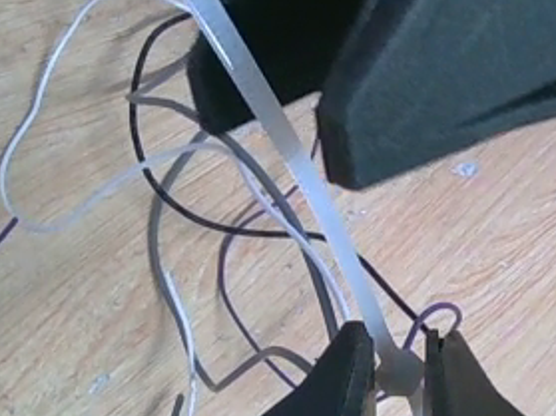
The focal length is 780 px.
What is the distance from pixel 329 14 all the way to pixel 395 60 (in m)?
0.04

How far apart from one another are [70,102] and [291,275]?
110 mm

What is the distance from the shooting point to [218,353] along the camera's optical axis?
0.31 m

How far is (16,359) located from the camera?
281 mm

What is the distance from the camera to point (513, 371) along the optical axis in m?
0.36

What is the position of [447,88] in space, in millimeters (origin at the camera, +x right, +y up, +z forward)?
(23, 16, 104)

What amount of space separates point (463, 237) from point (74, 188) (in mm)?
180

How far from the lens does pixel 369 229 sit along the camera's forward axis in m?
0.36

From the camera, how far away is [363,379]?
0.12m

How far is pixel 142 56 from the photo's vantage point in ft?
1.11

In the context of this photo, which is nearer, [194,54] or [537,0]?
[537,0]

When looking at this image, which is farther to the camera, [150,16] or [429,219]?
[429,219]

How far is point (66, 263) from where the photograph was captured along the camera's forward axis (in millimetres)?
298

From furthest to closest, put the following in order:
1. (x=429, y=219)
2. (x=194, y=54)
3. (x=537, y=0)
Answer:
1. (x=429, y=219)
2. (x=194, y=54)
3. (x=537, y=0)

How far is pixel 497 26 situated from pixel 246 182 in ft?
0.78

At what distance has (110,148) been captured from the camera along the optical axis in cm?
32.0

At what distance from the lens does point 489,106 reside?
10.9cm

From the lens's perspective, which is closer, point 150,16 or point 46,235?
point 46,235

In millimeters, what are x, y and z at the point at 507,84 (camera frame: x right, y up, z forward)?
(33, 18, 110)

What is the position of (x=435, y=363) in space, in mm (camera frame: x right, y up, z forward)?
(25, -25, 120)

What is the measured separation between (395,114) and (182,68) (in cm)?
25.3

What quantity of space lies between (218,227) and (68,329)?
0.234 ft

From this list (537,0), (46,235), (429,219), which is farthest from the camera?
(429,219)
